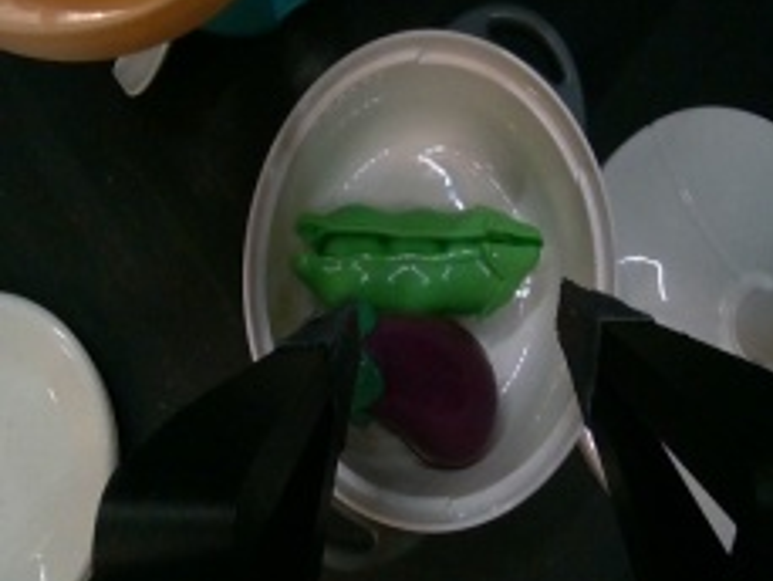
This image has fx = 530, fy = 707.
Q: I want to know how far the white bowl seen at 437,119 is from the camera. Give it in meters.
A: About 0.19 m
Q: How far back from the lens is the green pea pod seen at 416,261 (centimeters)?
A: About 17 cm
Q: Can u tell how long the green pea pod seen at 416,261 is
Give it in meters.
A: About 0.08 m
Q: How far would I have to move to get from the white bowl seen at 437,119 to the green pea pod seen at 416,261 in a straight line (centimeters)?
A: About 4 cm
